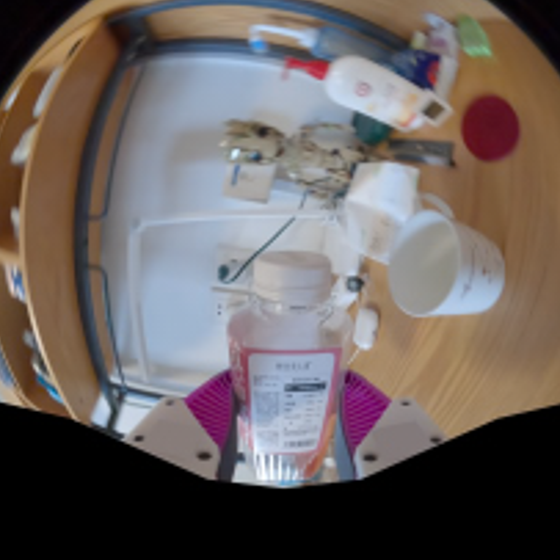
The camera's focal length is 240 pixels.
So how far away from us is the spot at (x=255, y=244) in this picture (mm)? Roughly 477 mm from the viewpoint.
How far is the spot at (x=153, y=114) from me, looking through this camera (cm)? I'd say 34.7 cm.
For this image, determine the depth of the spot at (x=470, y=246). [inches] The depth is 4.6 in.
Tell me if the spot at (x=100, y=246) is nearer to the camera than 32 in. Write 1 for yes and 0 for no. 1
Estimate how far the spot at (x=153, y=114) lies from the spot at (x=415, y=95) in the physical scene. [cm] Roughly 46.6 cm.
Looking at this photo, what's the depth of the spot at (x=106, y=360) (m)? The camera is 0.438 m from the spot at (x=106, y=360).
